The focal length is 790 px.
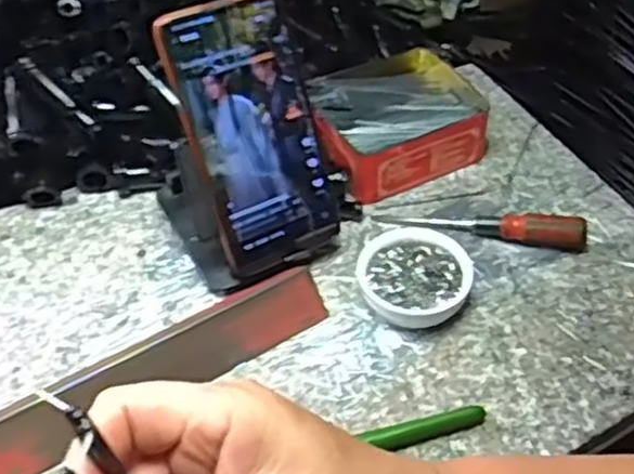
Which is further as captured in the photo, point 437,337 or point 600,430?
point 437,337

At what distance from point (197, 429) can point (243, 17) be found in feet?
0.944

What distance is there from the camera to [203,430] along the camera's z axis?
0.849 feet

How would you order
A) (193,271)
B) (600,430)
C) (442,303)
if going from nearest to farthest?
(600,430)
(442,303)
(193,271)

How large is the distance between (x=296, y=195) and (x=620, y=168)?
0.285 m

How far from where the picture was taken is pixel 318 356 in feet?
1.657

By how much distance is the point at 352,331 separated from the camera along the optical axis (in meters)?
0.518

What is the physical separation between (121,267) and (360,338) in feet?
0.558

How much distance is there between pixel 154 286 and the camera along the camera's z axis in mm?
551

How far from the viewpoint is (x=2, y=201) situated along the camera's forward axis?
1.981 ft

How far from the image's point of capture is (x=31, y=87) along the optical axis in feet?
1.930

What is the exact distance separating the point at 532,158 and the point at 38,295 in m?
0.376

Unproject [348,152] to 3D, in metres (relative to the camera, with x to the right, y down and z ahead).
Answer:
(0.025, -0.062, 0.582)

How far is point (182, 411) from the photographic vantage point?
26.0 centimetres

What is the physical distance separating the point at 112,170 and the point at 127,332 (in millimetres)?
132

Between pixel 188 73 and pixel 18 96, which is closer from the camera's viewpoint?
pixel 188 73

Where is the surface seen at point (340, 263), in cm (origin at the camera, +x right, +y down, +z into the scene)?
(1.9, 1.9, 55.9)

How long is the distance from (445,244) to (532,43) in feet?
1.061

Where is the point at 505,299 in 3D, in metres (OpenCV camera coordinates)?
(0.130, 0.043, 0.531)

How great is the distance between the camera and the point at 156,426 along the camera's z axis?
0.847 ft

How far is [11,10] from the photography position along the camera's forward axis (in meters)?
0.622

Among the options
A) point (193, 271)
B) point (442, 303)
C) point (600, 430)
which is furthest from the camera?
point (193, 271)

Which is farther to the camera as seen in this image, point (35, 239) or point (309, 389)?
point (35, 239)
